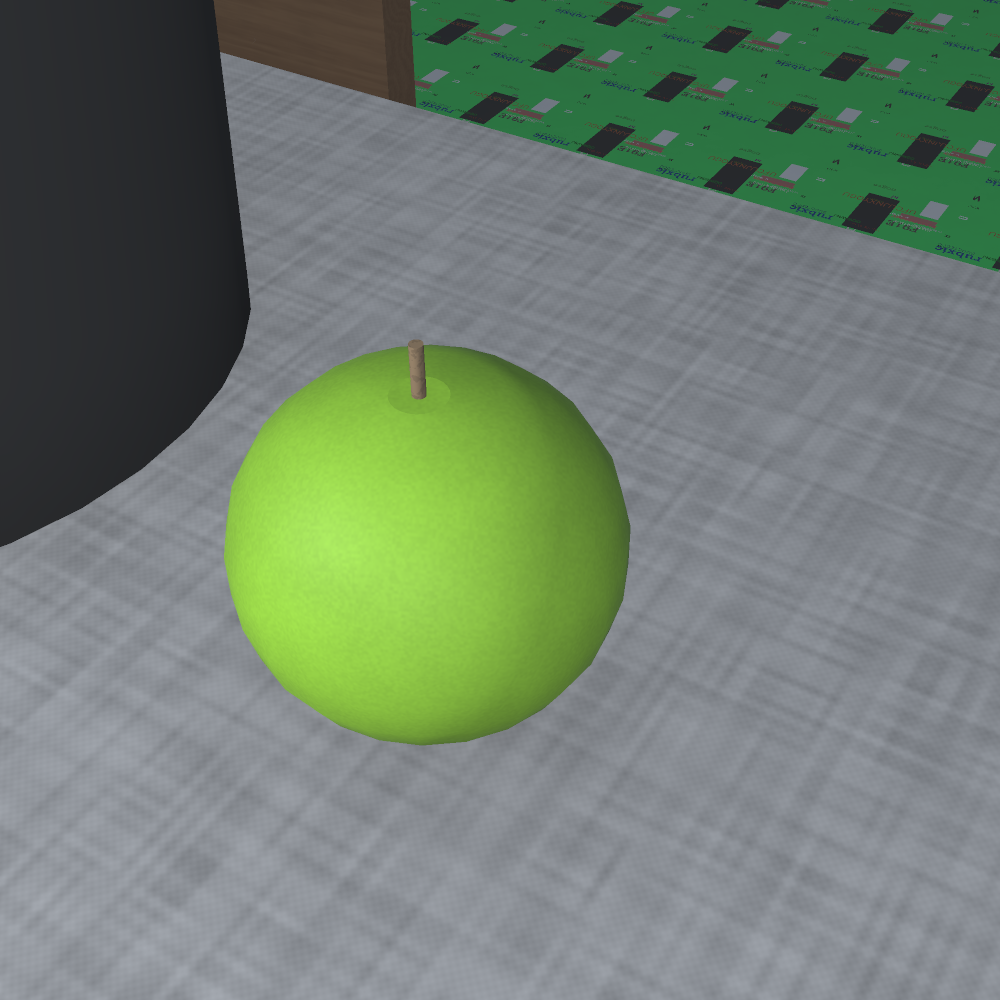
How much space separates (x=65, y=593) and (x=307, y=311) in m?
0.110

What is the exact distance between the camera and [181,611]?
0.291 metres

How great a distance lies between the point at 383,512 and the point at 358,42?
1.177m

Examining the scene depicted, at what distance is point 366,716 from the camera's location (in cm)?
23.6

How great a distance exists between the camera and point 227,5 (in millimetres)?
1378

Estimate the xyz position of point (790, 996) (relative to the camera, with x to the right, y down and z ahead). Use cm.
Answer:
(4.6, 7.8, 22.5)

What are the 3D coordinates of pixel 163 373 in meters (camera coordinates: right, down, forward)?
(-0.075, -0.028, 0.319)

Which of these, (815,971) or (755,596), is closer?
(815,971)

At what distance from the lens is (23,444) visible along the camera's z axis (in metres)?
0.295

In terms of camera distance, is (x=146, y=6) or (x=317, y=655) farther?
(x=146, y=6)

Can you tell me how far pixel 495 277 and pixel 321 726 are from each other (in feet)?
0.514

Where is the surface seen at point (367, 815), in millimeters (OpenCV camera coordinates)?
(-23, 56, 252)

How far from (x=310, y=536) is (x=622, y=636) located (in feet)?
0.270

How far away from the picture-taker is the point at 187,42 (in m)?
0.298

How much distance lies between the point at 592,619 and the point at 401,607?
35 mm

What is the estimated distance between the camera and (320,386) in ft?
0.800

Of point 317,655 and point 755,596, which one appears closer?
point 317,655

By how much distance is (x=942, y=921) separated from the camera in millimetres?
235

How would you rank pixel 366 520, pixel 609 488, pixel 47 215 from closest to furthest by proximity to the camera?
pixel 366 520
pixel 609 488
pixel 47 215

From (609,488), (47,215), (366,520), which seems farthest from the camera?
(47,215)

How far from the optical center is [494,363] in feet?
0.811

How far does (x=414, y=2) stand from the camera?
2696 millimetres

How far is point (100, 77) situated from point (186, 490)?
0.092 m
